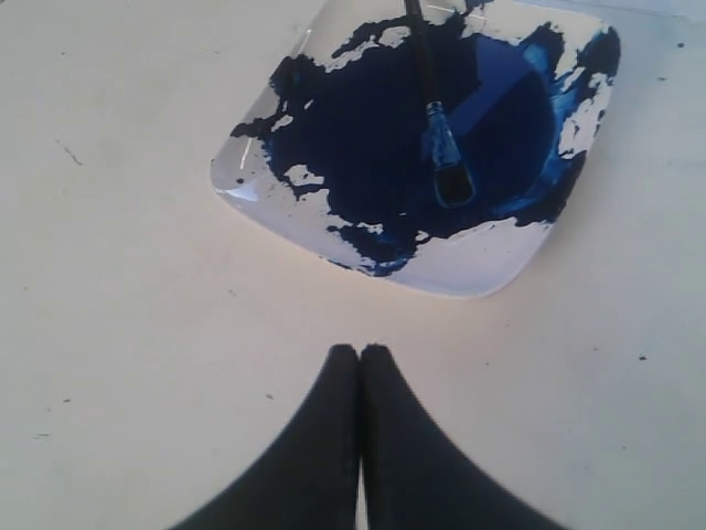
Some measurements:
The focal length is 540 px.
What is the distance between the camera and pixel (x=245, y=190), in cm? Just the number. 38.0
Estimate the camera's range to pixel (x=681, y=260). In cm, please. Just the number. 31.3
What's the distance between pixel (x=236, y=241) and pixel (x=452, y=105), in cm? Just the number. 18.2
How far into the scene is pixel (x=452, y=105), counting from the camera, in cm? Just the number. 39.3
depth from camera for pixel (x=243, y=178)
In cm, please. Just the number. 38.5
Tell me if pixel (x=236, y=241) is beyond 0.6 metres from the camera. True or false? False.
